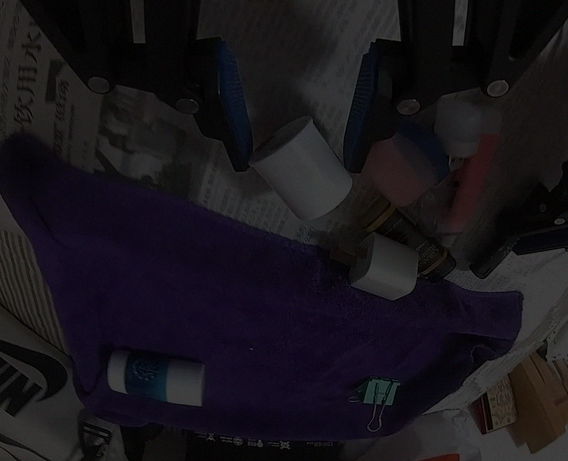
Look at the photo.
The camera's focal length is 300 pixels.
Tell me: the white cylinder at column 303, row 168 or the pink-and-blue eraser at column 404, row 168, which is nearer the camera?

The white cylinder.

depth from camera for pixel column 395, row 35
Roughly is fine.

11 centimeters.

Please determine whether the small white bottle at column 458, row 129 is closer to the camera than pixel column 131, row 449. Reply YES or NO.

YES.

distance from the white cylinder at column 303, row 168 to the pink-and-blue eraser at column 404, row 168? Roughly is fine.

5 centimeters.

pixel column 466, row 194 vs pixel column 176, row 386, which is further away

Pixel column 176, row 386.

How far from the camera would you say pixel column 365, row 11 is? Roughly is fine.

10 centimeters.

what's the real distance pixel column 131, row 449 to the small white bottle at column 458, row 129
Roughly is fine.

47 centimeters.

